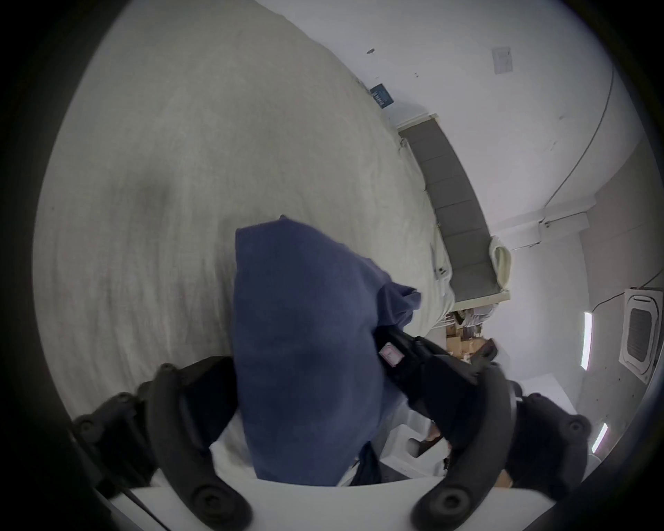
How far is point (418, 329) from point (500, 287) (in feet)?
2.056

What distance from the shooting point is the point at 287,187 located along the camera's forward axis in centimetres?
16.1

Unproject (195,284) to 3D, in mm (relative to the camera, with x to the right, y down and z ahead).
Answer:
(-72, 10, 87)

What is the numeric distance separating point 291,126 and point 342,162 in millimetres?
103

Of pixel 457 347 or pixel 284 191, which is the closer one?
pixel 284 191

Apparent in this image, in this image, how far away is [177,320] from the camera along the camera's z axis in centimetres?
7.4

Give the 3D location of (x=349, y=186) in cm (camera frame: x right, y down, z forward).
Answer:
(2.4, -11.4, 26.4)

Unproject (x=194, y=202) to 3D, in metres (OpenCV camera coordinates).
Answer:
(-0.081, -0.037, 0.092)

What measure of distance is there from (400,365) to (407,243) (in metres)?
0.356

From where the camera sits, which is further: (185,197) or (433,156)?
(433,156)

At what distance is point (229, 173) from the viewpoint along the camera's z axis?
11.4 cm

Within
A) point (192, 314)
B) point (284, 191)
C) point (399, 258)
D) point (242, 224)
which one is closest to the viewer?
point (192, 314)

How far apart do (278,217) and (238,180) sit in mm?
43

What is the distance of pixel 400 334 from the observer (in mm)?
190

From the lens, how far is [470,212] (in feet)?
2.626

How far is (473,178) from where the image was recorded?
68.41 inches

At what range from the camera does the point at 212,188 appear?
10.3 centimetres

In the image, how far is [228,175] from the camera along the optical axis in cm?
11.4

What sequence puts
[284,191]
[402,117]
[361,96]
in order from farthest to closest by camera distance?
[402,117] → [361,96] → [284,191]

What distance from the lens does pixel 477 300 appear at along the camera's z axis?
30.66 inches

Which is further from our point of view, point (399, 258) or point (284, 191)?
point (399, 258)

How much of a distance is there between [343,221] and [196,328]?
0.627ft

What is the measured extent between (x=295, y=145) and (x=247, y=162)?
7.6 cm
